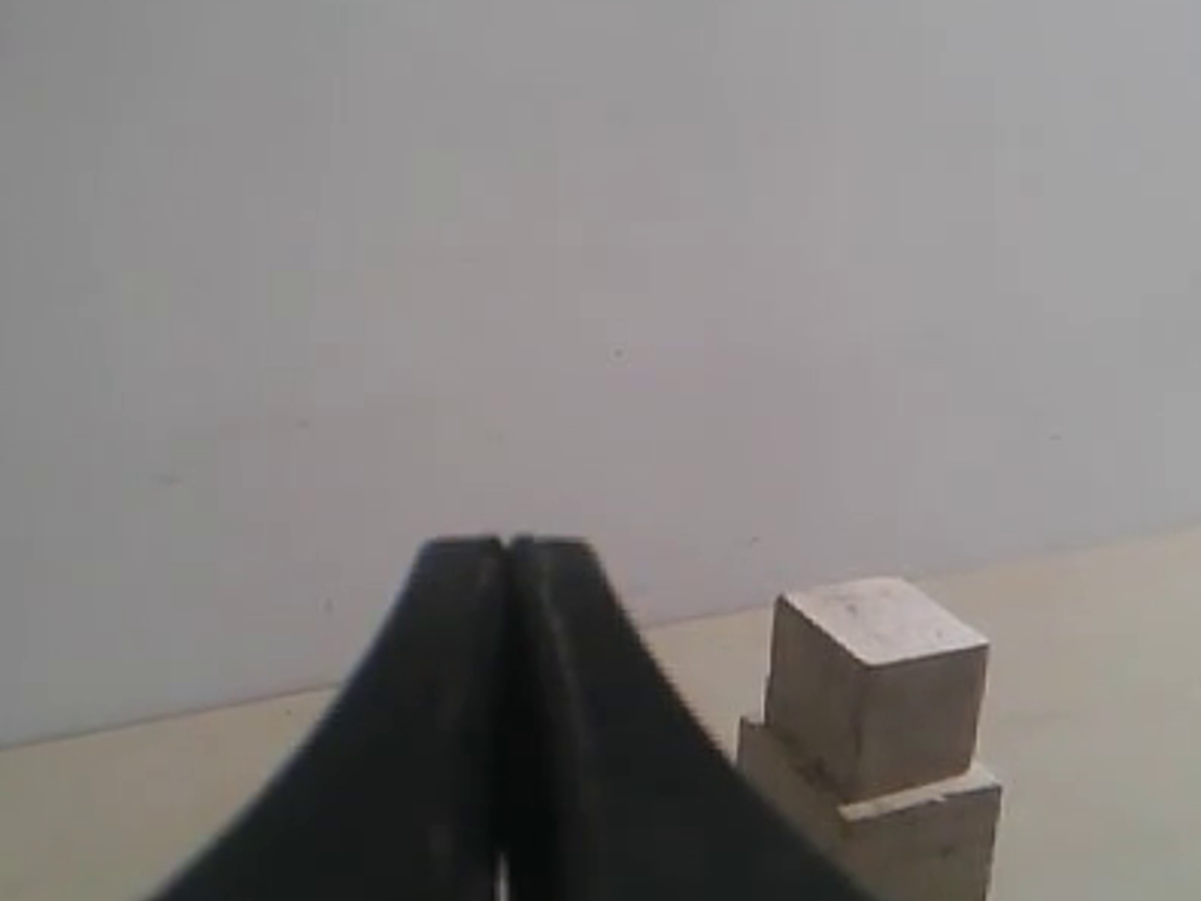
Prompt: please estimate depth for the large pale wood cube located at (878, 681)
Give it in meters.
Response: 0.376

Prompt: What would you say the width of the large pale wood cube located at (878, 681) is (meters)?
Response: 0.057

